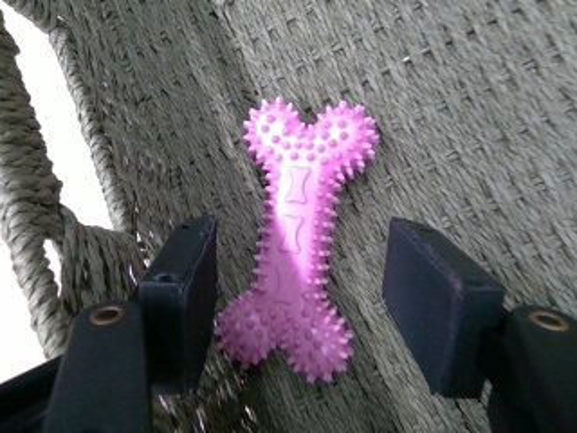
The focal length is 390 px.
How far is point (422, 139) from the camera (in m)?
0.181
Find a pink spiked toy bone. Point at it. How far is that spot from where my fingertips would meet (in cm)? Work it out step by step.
Where the fingertips would meet: pixel (293, 239), depth: about 11.2 cm
Pink spiked toy bone: pixel (280, 314), depth: about 16.0 cm
Ahead = object depth - fingertip depth = 16.0 - 11.2 = 4.8 cm
Right of the fingertips: about -0.2 cm
Down from the fingertips: about 3.4 cm
Straight-line distance = sqrt(ahead^2 + right^2 + down^2) = sqrt(4.8^2 + (-0.2)^2 + 3.4^2) = 5.9 cm
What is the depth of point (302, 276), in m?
0.160
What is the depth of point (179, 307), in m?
0.071
